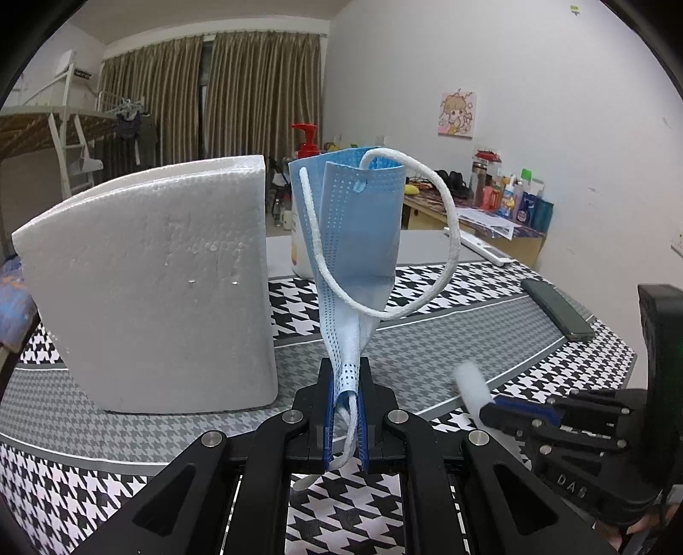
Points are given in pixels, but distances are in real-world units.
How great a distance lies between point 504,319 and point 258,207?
0.311 meters

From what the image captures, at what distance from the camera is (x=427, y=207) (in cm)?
85.3

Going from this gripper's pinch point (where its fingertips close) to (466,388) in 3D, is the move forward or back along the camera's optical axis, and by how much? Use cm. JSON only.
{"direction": "forward", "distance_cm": 4.7}

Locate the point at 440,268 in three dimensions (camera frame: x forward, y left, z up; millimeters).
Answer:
(398, -156, 45)

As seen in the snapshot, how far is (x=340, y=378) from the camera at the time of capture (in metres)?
0.091

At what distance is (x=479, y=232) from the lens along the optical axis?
67.2 centimetres

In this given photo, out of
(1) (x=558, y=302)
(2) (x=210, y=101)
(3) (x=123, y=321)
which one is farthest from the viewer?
(2) (x=210, y=101)

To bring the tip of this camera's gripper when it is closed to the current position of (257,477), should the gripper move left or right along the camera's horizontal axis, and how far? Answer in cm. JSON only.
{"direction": "left", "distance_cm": 2.0}

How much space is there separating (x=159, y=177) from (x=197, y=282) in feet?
0.583

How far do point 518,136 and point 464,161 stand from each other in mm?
398

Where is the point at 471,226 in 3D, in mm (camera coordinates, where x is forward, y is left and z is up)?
(695, -381, 211)

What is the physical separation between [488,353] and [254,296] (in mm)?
231

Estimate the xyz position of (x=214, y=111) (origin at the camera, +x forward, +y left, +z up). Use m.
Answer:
(2.480, 1.671, 2.413)

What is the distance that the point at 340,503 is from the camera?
0.385ft

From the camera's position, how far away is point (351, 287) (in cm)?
10.8

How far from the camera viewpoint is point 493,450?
54mm

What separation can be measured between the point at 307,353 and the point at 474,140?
1.498 metres

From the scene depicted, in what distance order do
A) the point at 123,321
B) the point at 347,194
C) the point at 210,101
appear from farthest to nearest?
1. the point at 210,101
2. the point at 123,321
3. the point at 347,194

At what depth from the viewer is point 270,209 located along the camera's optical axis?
3.121 metres

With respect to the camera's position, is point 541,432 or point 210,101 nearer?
point 541,432

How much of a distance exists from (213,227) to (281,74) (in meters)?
3.912

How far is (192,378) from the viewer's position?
13.6 cm

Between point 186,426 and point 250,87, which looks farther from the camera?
point 250,87

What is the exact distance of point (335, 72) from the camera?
2438 millimetres

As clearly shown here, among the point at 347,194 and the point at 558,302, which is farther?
the point at 558,302

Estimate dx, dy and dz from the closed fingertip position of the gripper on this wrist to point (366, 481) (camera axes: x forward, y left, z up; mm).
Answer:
(0, -14, -77)

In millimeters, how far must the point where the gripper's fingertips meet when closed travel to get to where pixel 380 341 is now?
120
